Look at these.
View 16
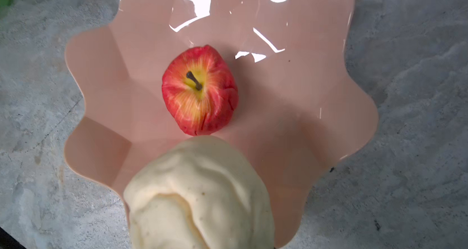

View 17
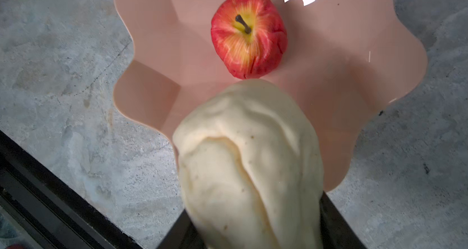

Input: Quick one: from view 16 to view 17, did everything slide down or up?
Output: up
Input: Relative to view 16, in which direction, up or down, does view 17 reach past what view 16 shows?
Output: down
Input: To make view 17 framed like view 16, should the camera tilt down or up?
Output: up
